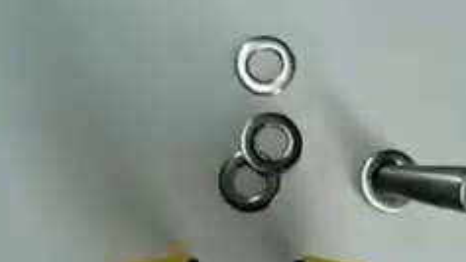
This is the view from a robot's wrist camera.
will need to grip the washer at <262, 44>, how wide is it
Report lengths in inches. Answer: 0.7 in
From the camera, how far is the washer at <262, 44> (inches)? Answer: 5.3 in
